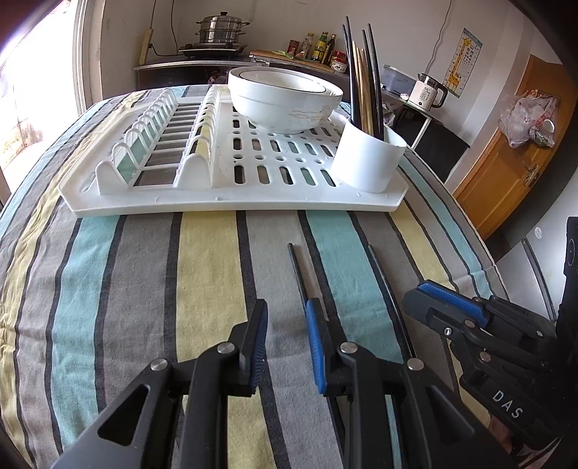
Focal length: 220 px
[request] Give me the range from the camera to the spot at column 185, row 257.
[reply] 14.2 cm
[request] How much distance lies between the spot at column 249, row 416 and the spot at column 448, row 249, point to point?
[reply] 26.8 cm
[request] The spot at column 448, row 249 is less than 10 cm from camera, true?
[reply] no
